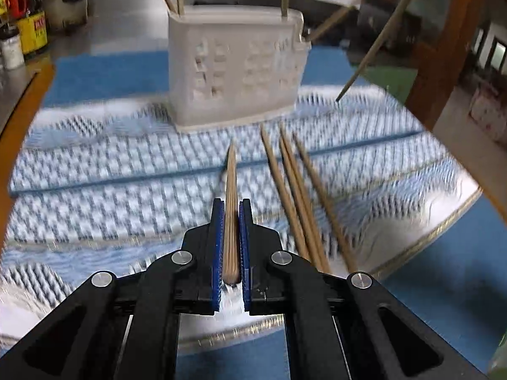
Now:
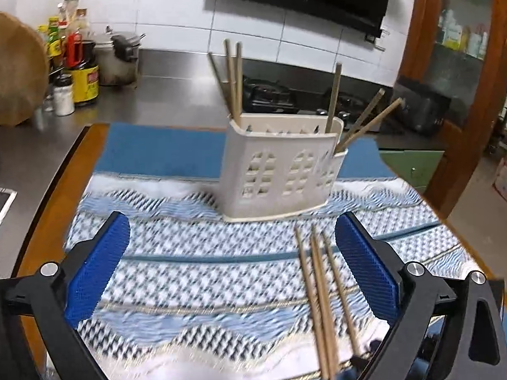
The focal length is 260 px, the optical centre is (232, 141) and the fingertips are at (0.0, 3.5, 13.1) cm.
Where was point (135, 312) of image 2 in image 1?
[81, 249]
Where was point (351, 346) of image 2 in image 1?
[346, 267]
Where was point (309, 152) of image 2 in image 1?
[265, 40]
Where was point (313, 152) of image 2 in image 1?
[270, 41]
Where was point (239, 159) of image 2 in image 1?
[183, 54]
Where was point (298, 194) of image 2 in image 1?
[259, 92]
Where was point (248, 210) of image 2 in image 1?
[203, 115]
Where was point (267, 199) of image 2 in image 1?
[223, 100]
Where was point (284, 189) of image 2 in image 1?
[242, 86]
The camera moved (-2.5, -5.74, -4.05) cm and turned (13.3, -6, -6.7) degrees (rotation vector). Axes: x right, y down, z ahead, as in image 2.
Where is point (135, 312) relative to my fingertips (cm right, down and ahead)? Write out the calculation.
Match in image 1: (81, 249)
Lens distortion: too large to triangulate
Depth ≈ 21.4 cm
Right of the camera ≈ -10.1 cm
Down from the camera ≈ 17.9 cm
From the fingertips = (right, down, depth) - fingertips = (-10.1, 17.9, 21.4) - (0.0, 3.5, 13.1) = (-10.1, 14.4, 8.3) cm
If I closed now, would that point be between the fingertips? no
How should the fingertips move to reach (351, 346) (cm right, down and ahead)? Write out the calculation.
Match in image 1: (346, 267)
Lens distortion: too large to triangulate
Depth ≈ 19.8 cm
Right of the camera ≈ 13.3 cm
Down from the camera ≈ 22.9 cm
From the fingertips = (right, down, depth) - fingertips = (13.3, 22.9, 19.8) - (0.0, 3.5, 13.1) = (13.3, 19.4, 6.7) cm
If I closed now, would that point be between the fingertips? no
